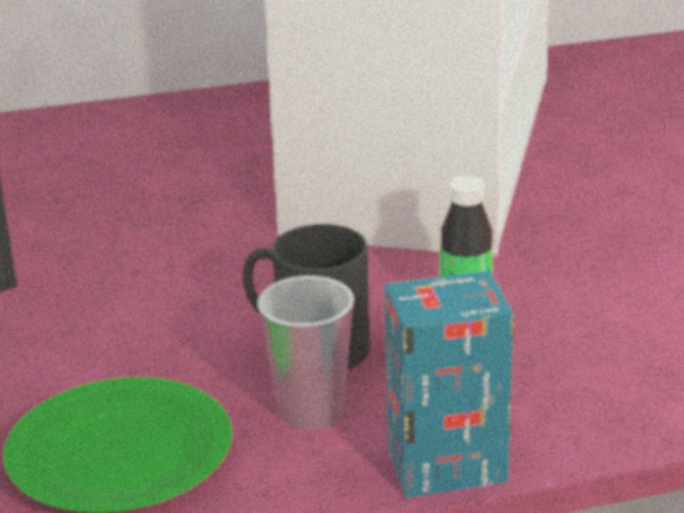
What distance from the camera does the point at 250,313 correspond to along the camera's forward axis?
1484mm

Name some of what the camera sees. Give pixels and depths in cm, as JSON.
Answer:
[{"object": "cup", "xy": [308, 348], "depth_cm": 126.9}, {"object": "plate", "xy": [118, 444], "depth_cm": 130.6}, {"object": "box", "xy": [448, 383], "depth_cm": 119.0}]

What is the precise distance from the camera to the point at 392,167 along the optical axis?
5.058 feet

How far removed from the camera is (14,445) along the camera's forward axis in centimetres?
129.0

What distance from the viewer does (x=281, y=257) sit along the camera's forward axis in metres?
1.400

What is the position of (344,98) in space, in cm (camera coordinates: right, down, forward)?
(0.2, -15.1, 151.6)

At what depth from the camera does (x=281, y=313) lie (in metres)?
1.324

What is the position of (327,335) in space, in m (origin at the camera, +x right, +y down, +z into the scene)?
(-0.011, 0.063, 1.267)

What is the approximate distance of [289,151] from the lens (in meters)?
1.558

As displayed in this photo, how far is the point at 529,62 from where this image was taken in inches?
75.51

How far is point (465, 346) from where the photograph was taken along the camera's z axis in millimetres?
1177
